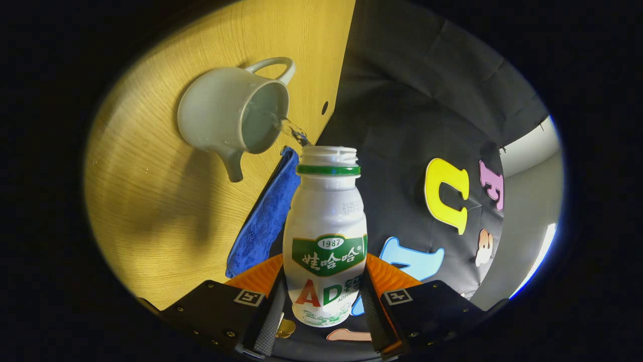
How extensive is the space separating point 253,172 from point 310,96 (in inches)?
10.14

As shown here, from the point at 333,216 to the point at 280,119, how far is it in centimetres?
9.2

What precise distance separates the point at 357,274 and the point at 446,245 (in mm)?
586

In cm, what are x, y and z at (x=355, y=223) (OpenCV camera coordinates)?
(1.8, 2.3, 8.2)

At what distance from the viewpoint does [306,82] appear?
11.14 inches

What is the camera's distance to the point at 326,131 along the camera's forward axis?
58.2cm

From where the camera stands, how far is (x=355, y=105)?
1.807 ft

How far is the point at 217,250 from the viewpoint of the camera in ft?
0.575

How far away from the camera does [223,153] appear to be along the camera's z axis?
90 millimetres

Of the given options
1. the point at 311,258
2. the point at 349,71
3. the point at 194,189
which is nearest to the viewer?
the point at 311,258

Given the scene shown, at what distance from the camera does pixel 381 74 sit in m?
0.488

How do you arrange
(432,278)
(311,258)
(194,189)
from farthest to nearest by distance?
(432,278)
(194,189)
(311,258)

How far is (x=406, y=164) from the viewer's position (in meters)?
0.524

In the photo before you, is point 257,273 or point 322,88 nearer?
point 257,273

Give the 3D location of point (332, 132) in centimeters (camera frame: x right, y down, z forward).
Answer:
(4.0, -22.4, 57.7)

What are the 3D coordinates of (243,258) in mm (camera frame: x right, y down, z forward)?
(-135, 143, 228)

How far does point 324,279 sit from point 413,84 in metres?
0.786

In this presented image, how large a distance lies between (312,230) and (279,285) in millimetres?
50

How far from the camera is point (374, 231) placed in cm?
44.6

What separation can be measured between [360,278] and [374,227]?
0.390 meters

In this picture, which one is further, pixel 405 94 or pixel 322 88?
pixel 405 94

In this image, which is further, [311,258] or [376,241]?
[376,241]

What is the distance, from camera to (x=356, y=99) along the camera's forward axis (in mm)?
542
